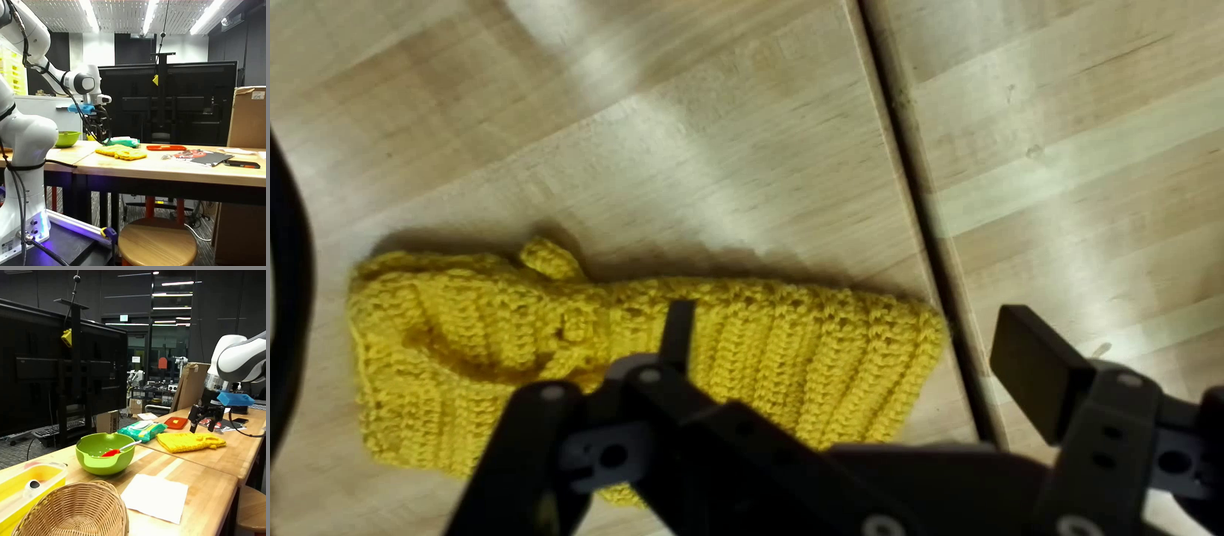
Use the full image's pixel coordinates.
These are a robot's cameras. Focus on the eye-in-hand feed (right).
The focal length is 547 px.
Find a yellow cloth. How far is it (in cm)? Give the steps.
Pixel: (762, 358)
Edge pixels: (355, 368), (942, 321)
Apparent size = sqrt((942 - 355)^2 + (368 - 321)^2) = 589 px
Physical size ≈ 27.8 cm
Distance = focal length * physical size / apparent size = 547 * 27.8 / 589 = 25.8 cm
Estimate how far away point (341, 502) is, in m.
0.326
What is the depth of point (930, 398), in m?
0.325
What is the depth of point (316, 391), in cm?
27.8
